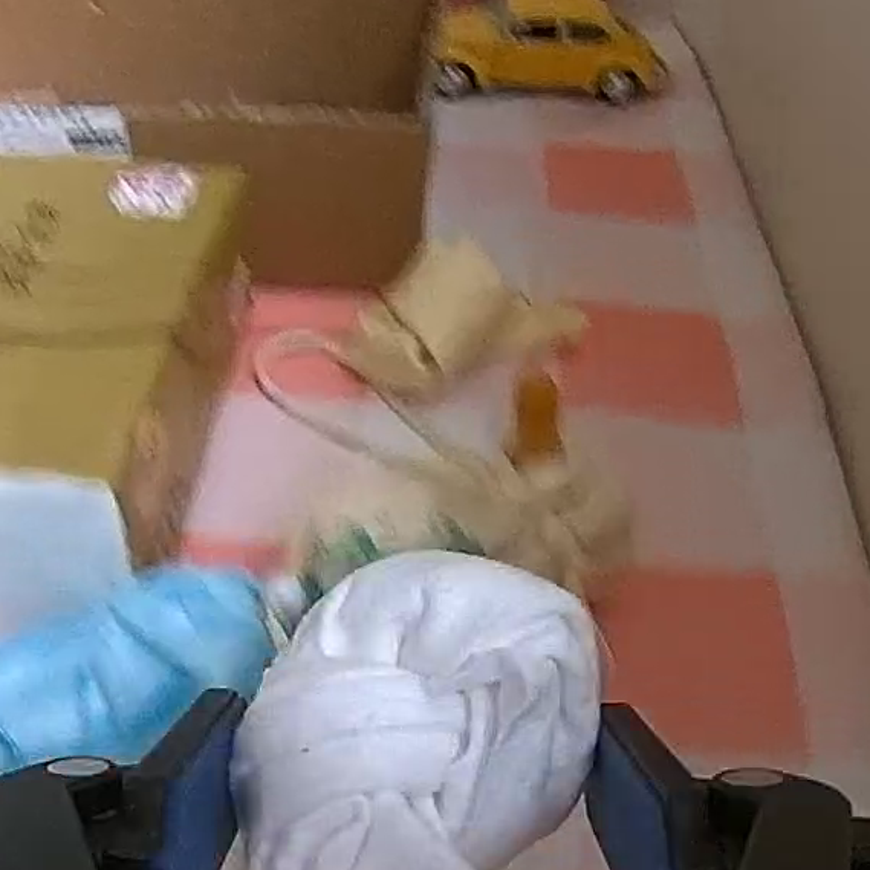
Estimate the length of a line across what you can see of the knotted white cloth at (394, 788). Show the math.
Real span ~ 3.7 cm
Opposite edges: (234, 752), (556, 826)
Span in the image = sqrt((556 - 234)**2 + (826 - 752)**2) = 330 px
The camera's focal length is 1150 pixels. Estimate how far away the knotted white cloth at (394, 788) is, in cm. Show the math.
Depth = focal length * real span / span in the image = 1150 * 3.7 / 330 = 12.9 cm
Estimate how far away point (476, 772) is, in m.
0.12
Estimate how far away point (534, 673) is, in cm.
12.8
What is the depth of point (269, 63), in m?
0.44
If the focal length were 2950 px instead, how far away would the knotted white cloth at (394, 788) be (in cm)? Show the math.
Depth = focal length * real span / span in the image = 2950 * 3.7 / 330 = 33.1 cm
